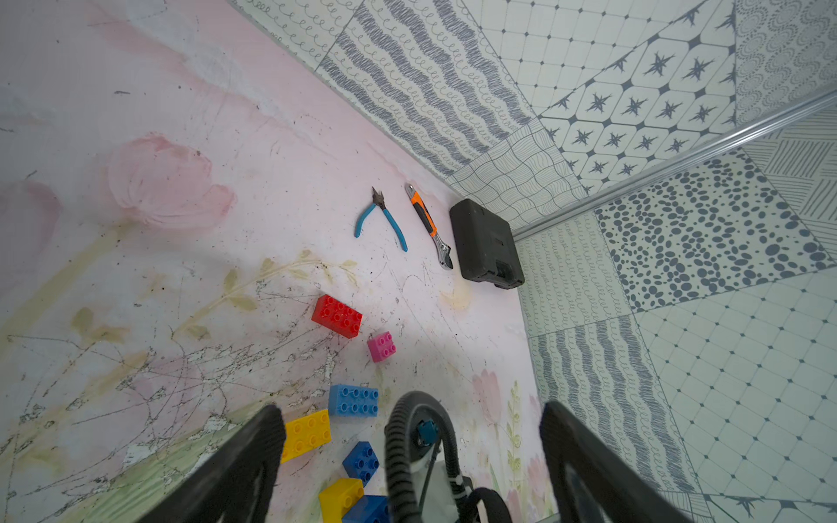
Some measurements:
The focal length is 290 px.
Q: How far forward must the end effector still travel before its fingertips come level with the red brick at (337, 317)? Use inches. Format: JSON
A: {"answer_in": 9.8}
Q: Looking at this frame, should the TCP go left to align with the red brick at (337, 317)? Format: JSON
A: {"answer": true}
